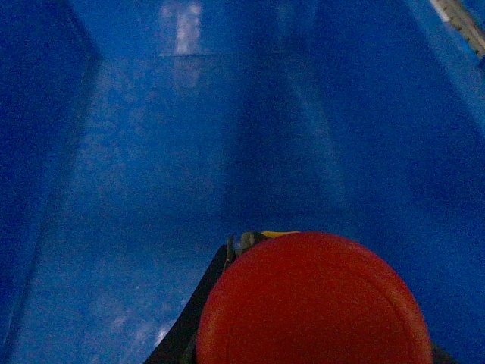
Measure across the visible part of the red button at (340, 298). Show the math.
Actual size ≈ 4.3 cm
Opposite edges: (208, 298), (414, 298)
Size in pixels = 414 − 208 = 206 px
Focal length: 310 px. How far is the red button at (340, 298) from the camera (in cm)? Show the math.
Depth = focal length × actual size ÷ size in pixels = 310 × 4.3 ÷ 206 = 6.5 cm
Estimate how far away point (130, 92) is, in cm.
39.7
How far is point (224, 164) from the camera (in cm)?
34.3
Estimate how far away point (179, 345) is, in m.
0.063
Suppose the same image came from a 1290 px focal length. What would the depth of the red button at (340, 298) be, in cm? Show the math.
Depth = focal length × actual size ÷ size in pixels = 1290 × 4.3 ÷ 206 = 26.9 cm
